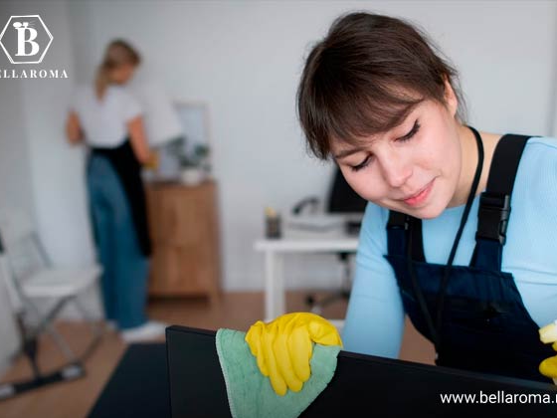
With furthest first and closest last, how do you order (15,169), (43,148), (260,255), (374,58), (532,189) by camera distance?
(260,255) → (43,148) → (15,169) → (532,189) → (374,58)

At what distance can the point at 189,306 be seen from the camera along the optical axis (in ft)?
9.11

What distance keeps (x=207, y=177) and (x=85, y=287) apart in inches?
38.5

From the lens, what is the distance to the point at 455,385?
41 centimetres

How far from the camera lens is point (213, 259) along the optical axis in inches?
109

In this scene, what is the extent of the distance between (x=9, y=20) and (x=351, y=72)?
0.44 meters

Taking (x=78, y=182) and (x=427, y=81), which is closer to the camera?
(x=427, y=81)

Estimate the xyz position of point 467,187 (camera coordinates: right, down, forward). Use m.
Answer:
(0.26, -0.03, 0.71)

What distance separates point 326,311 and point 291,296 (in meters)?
0.19

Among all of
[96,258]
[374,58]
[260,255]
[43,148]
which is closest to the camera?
[374,58]

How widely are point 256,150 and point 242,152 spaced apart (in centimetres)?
10

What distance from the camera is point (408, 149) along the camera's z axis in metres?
0.55

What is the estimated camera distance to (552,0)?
0.59 meters

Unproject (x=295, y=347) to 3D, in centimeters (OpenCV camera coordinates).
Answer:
(2, 13, 49)

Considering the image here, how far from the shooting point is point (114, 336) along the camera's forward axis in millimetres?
2417

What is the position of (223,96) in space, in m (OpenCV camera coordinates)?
(-0.27, -0.55, 2.50)

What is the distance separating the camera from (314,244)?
1.99m

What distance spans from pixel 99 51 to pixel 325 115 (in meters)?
1.38

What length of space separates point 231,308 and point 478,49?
112 cm

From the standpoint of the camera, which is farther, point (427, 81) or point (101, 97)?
point (101, 97)

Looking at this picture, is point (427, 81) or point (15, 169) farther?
point (15, 169)

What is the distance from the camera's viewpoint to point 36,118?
1.60 meters

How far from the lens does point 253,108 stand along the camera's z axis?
2.20 metres
